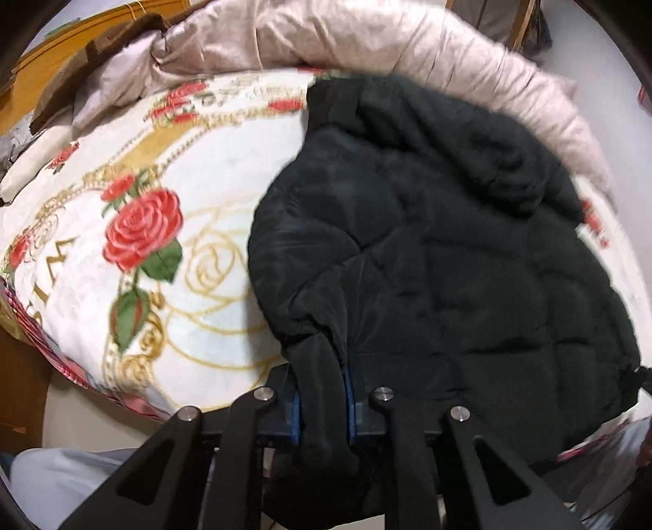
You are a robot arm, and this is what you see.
The black quilted jacket at pixel 449,252 and the point at 479,330 are 63 mm apart.
Between the point at 265,162 and the rose-printed blanket at pixel 170,292, the greater distance from the camera belongs to the point at 265,162.
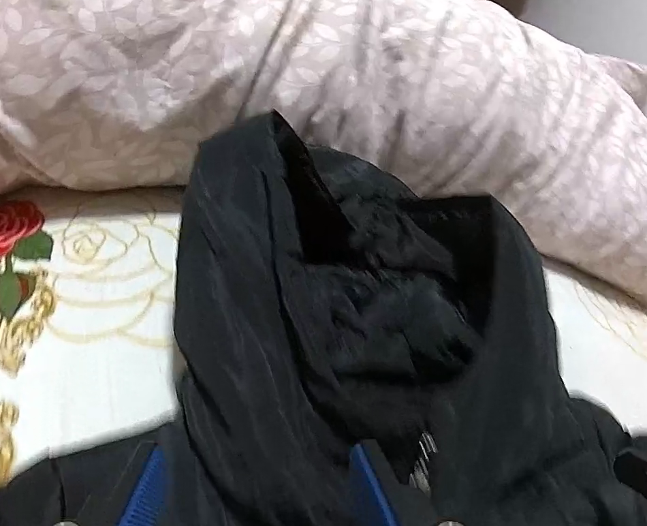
The black hooded jacket at pixel 296,364 and the point at 223,202 are 96 mm apart.
Between the point at 509,426 and the point at 421,110, the greater distance from the camera belongs to the point at 421,110.
